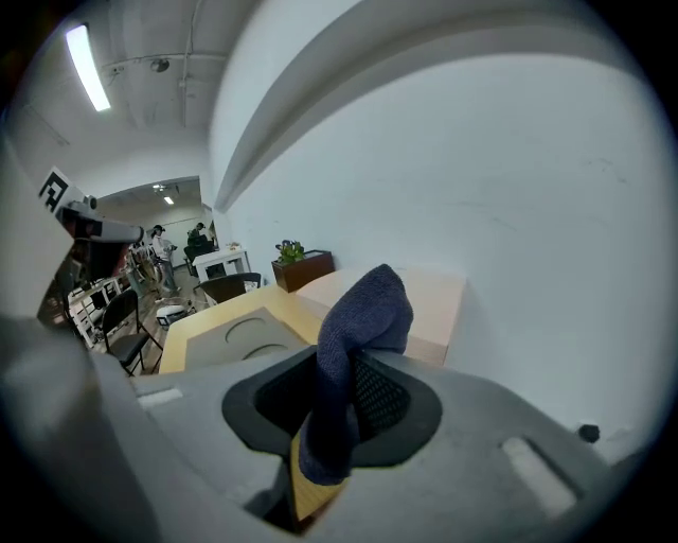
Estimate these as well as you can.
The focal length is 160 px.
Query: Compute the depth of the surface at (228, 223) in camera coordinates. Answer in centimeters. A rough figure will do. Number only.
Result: 225
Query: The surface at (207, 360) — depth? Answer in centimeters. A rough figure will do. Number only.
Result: 19
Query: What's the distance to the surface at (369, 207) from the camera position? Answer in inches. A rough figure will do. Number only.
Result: 17
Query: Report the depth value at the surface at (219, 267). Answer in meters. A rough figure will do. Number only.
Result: 2.91
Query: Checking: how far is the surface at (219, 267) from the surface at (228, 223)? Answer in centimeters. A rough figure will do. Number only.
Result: 119
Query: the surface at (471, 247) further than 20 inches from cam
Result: No
